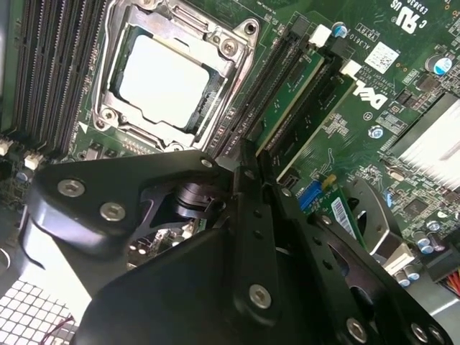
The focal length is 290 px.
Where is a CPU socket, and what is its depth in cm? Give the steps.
Position in the image: (177, 66)
Endpoints: (104, 59), (236, 92)
Apparent span = √((236 - 104)² + (92 - 59)²) = 136 px
Actual span ≈ 7.6 cm
Depth = focal length × actual span / apparent span = 290 × 7.6 / 136 = 16.2 cm
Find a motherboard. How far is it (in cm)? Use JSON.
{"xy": [343, 88], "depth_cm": 13.0}
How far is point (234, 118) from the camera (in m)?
0.17
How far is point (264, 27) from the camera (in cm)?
14.4
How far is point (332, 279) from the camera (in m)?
0.08
